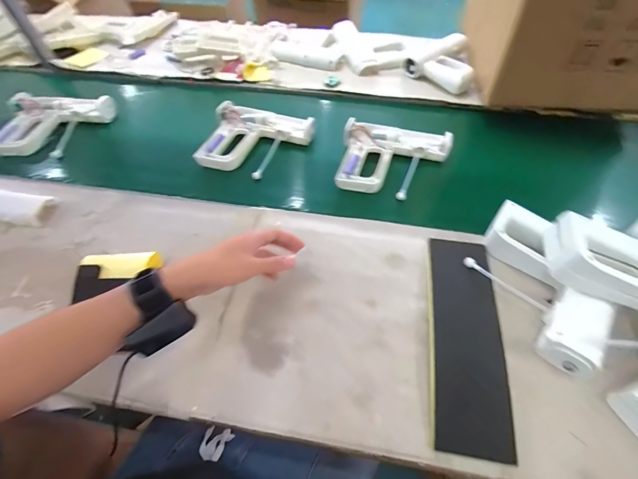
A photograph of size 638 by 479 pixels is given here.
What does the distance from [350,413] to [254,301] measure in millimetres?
201

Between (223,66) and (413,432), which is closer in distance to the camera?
(413,432)

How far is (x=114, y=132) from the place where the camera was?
2.552 ft

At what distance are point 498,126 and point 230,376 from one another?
0.858m

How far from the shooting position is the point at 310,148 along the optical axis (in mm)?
704

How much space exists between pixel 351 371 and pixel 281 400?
0.099m

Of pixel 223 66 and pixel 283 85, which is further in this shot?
pixel 223 66

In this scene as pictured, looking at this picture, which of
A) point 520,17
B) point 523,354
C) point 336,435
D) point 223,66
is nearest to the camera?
point 336,435

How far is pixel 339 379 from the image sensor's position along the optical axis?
415mm

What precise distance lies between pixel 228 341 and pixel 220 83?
714 millimetres

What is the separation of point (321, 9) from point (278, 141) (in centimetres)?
97.9

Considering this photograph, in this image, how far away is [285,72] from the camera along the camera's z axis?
0.866m

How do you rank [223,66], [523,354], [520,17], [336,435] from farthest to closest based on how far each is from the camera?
[223,66] > [520,17] > [523,354] > [336,435]

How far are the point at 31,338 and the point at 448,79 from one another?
3.133ft

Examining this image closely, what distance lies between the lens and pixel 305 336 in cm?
44.4

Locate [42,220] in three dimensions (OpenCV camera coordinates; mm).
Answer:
(-494, -33, 563)

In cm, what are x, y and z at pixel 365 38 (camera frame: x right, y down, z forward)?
(13.3, -57.6, 89.0)

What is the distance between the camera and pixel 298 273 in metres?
0.490

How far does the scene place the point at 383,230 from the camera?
21.38 inches

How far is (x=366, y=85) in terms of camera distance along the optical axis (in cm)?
82.6

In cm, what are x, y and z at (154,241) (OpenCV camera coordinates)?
(-29.2, 0.3, 55.4)

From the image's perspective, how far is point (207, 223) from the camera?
0.570 metres

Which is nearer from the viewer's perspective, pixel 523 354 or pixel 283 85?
pixel 523 354
